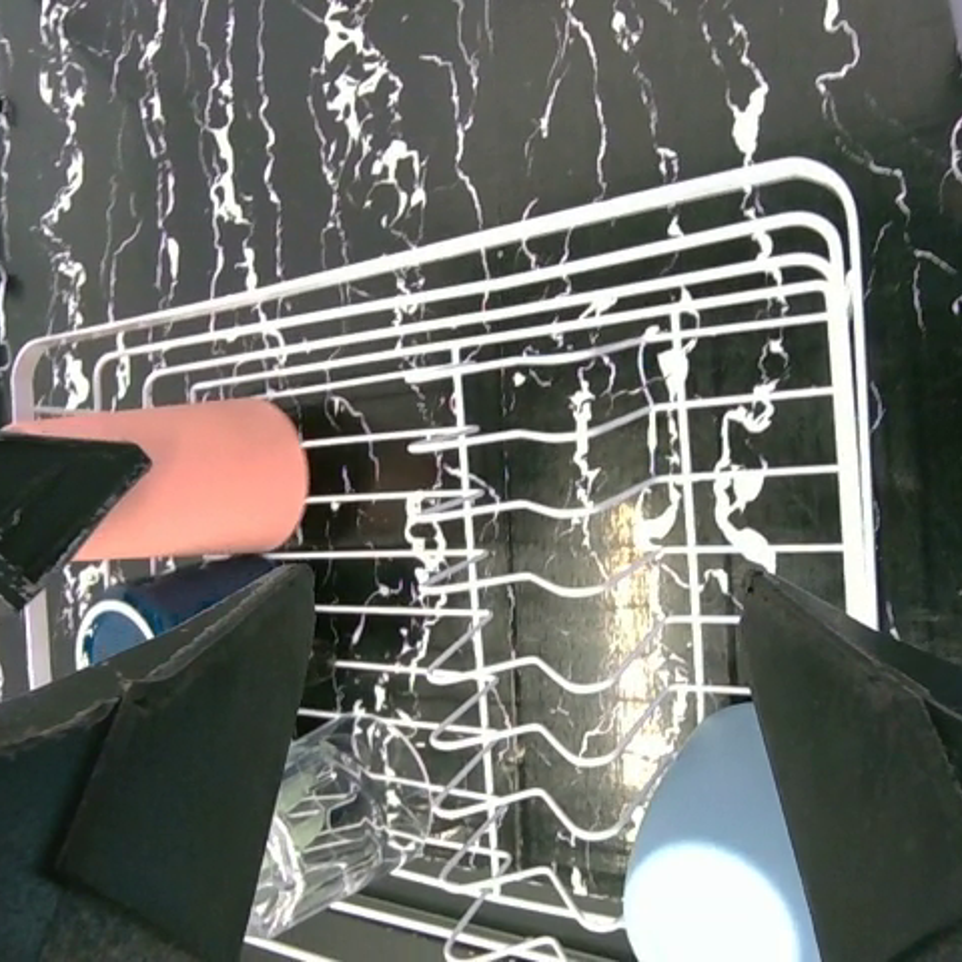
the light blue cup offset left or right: right: 53 millimetres
